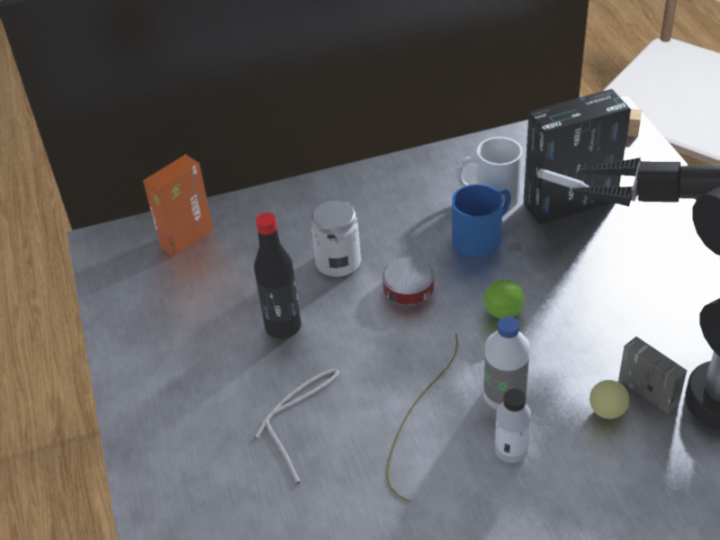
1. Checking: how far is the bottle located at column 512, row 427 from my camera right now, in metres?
About 1.46 m from the camera.
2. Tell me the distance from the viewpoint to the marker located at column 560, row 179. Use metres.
Roughly 1.69 m from the viewpoint.
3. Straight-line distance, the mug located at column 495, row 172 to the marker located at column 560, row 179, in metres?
Just about 0.18 m.
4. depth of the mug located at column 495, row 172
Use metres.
It's 1.84 m away.
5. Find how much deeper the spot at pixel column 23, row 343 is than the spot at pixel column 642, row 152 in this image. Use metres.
The spot at pixel column 23, row 343 is farther by 0.90 m.
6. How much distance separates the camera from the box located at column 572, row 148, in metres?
Estimated at 1.78 m.
